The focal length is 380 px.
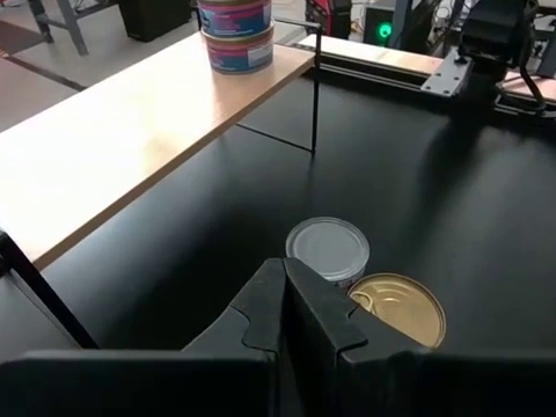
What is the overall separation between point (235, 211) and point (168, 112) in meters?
0.158

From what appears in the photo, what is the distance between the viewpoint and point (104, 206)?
0.949 ft

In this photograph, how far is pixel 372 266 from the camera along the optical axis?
42.2 centimetres

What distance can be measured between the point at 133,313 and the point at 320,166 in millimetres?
319

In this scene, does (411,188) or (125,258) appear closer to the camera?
(125,258)

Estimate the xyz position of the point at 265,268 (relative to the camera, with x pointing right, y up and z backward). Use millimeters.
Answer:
(-3, -15, -97)

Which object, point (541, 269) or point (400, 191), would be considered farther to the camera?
point (400, 191)

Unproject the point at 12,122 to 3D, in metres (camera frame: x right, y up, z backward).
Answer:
(-1.736, 0.565, -2.317)

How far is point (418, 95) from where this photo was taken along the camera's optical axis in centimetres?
67.0

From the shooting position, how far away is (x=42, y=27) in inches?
128.51

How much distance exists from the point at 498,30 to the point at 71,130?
54.6 cm

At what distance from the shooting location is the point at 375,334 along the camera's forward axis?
64 mm

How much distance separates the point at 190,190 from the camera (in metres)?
0.525

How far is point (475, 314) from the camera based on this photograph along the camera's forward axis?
37.7cm

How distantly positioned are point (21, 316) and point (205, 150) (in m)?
0.338

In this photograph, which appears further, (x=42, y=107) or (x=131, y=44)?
(x=131, y=44)

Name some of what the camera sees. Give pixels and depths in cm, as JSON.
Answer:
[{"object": "gold-topped tin", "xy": [399, 311], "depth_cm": 34.7}]

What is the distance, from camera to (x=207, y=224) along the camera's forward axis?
0.477 meters
